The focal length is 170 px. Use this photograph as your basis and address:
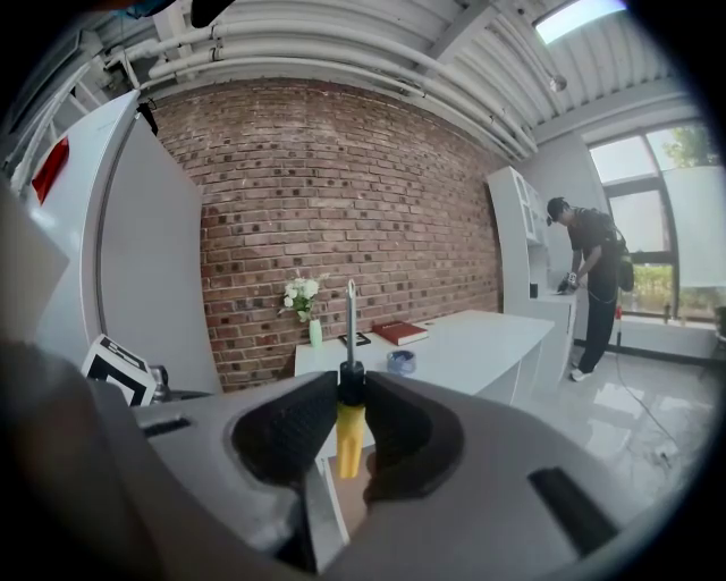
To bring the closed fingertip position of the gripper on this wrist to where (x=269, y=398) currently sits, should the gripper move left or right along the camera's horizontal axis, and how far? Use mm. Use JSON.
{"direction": "left", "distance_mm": 27}

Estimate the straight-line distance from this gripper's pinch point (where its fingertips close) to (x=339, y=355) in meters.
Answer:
0.58

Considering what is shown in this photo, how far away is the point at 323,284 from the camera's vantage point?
0.81m

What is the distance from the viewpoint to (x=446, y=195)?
1063mm

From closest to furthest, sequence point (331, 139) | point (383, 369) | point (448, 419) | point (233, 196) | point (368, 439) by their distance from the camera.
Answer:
point (448, 419) → point (368, 439) → point (383, 369) → point (233, 196) → point (331, 139)

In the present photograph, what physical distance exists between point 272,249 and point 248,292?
0.22 meters

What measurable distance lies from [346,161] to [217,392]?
131.9 cm

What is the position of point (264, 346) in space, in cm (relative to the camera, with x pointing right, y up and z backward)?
(-42.0, -25.8, -73.4)

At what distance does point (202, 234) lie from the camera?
24.28 inches

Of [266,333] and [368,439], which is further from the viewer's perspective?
[266,333]

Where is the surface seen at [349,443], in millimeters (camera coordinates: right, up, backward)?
(-3, -110, -101)

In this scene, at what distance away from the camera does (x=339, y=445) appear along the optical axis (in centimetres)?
10.3

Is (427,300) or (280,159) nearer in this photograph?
(280,159)

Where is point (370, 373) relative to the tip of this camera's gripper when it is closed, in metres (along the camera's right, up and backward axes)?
(0.016, 0.003, 0.009)

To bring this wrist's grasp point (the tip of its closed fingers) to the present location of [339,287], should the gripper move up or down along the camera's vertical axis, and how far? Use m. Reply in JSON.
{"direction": "up", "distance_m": 0.073}

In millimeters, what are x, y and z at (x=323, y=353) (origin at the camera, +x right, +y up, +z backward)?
(-125, -252, -673)

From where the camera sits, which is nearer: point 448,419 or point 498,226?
point 448,419

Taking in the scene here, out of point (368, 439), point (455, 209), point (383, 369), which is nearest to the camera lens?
point (368, 439)

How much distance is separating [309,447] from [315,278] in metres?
0.76

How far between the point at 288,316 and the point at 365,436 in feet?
2.04

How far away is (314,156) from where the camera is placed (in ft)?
2.51

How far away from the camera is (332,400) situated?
0.10 meters

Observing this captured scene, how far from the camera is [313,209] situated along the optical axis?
782 millimetres

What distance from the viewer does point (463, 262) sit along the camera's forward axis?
1.12m

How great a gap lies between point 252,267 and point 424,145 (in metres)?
1.42

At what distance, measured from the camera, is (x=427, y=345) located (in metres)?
0.64

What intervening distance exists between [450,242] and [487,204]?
2.361 feet
